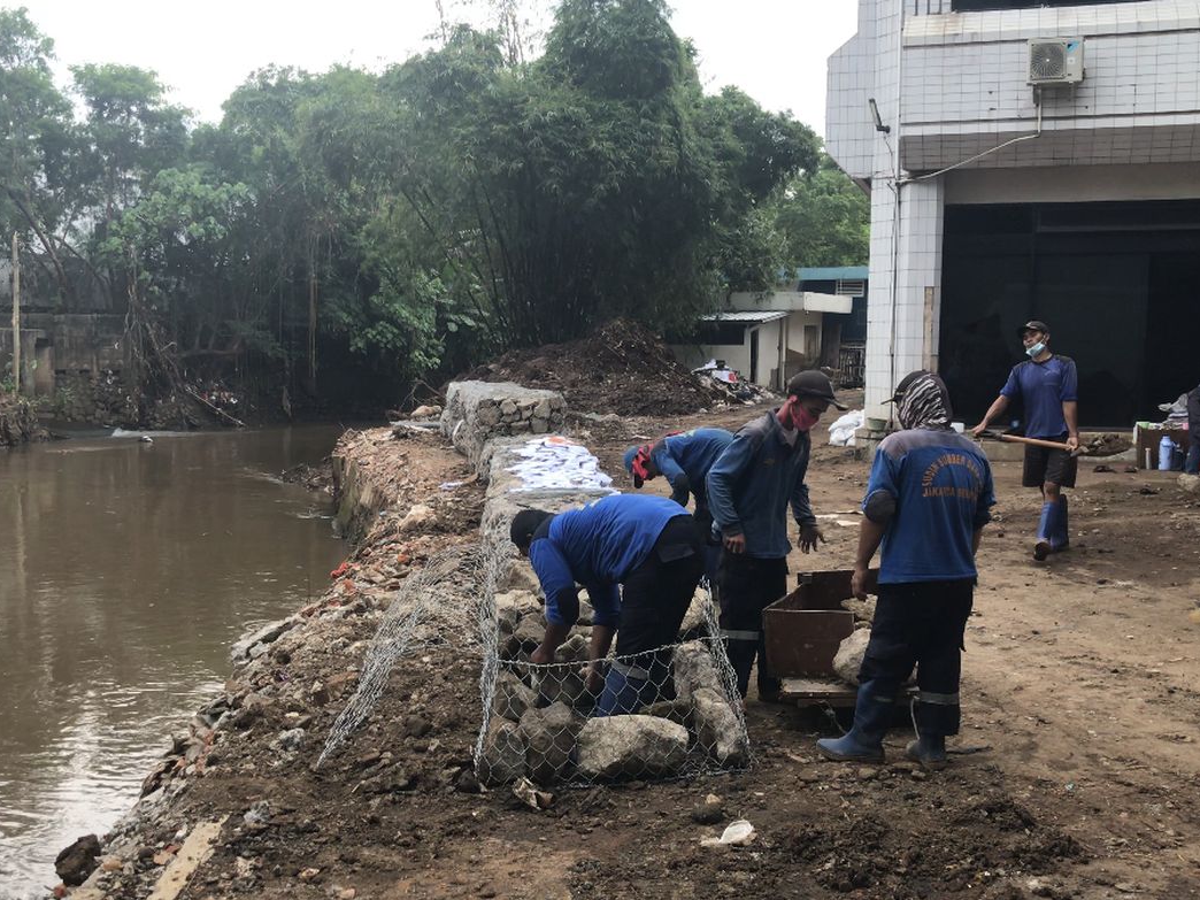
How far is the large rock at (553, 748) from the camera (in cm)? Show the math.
Edge pixels: (551, 703), (551, 783)
True size: about 30.4 cm
Size in pixels = 783 - 703 = 80 px
Focal length: about 1190 px
Distance from the camera = focal length * true size / size in pixels = 1190 * 30.4 / 80 = 452.2 cm
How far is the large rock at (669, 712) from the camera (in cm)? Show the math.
Edge pixels: (641, 709), (689, 723)
True size: about 20.1 cm
Size in pixels = sqrt((689 - 641)^2 + (723 - 709)^2) = 50 px
Distance from the camera = focal length * true size / size in pixels = 1190 * 20.1 / 50 = 478.4 cm
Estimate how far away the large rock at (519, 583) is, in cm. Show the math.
Edge pixels: (497, 585), (541, 594)
True size: about 24.7 cm
Size in pixels = sqrt((541 - 497)^2 + (594 - 585)^2) = 45 px
Distance from the camera = focal length * true size / size in pixels = 1190 * 24.7 / 45 = 653.2 cm
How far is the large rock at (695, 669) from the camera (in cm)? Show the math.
Edge pixels: (689, 642), (689, 696)
True size: about 22.5 cm
Size in pixels = 696 - 642 = 54 px
Distance from the camera = focal length * true size / size in pixels = 1190 * 22.5 / 54 = 495.8 cm
